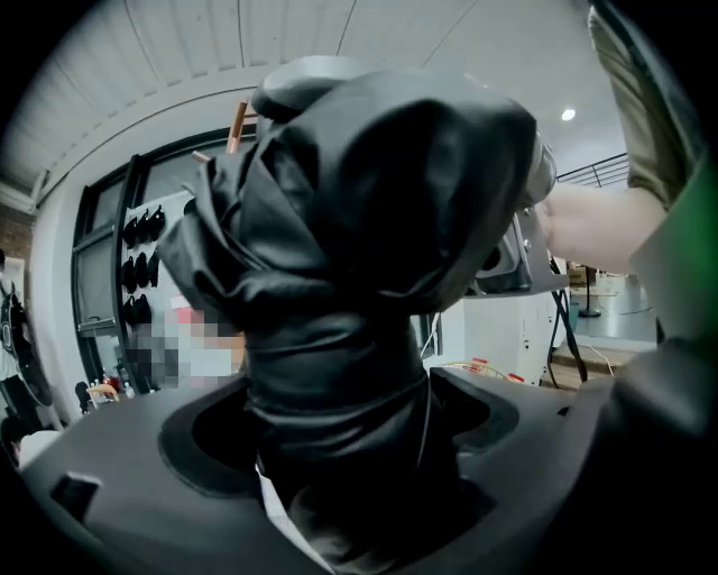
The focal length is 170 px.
Prompt: Checking: how far is point x=506, y=337 from my camera right now?
Response: The depth is 82.2 cm.

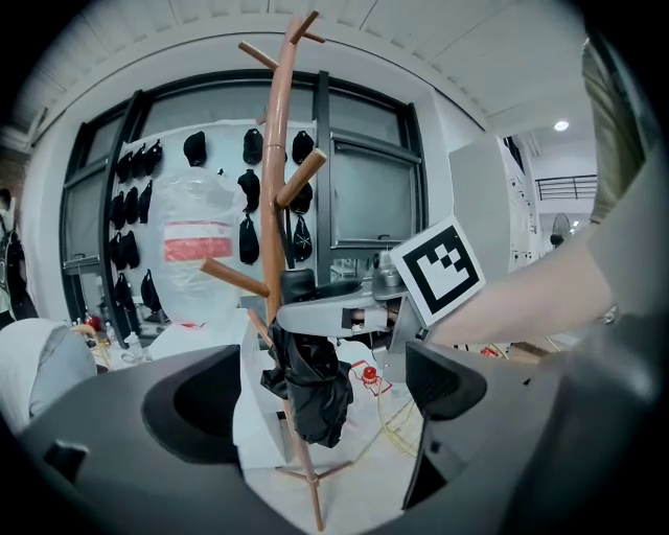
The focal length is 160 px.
Prompt: Checking: how far is the coat rack at x=274, y=200 from my camera right now?
Response: The depth is 18.5 cm.

